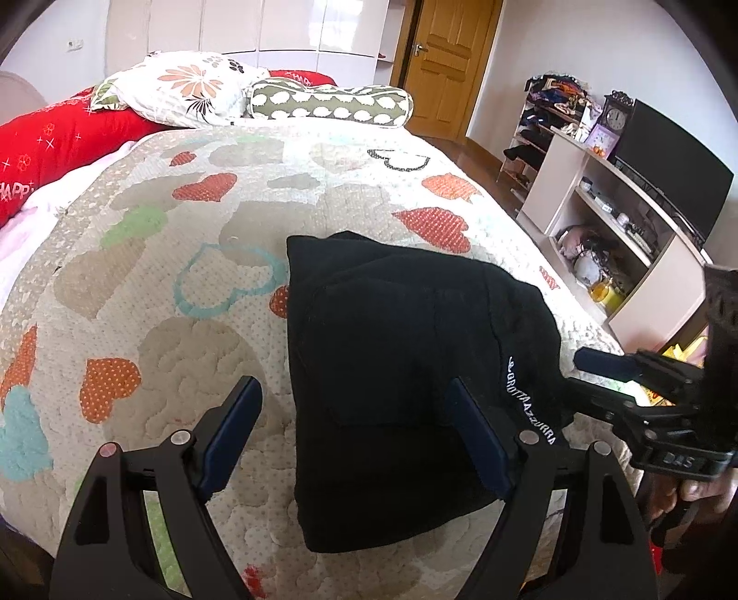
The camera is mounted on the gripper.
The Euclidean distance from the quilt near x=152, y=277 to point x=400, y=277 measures 8 inches.
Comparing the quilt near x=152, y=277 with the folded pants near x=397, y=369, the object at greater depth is the quilt.
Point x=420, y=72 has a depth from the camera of 77 inches.
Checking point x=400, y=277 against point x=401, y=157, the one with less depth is point x=400, y=277.
